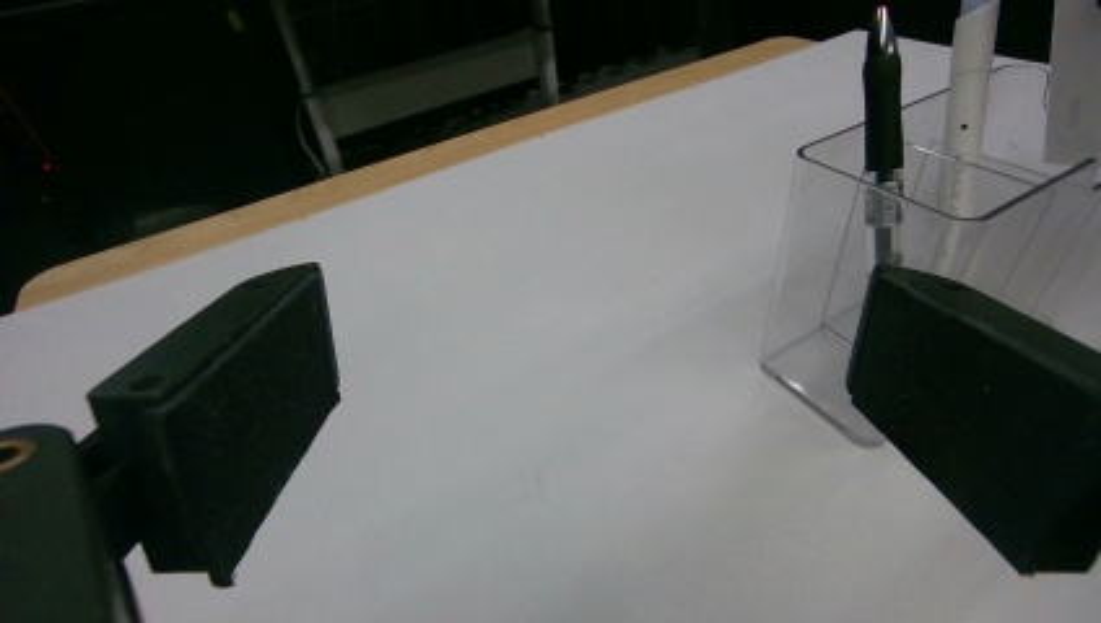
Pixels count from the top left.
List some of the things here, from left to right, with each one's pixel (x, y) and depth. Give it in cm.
1. black pen: [881, 68], 19.0 cm
2. white pen: [975, 32], 20.4 cm
3. clear plastic pen holder: [1029, 240], 17.3 cm

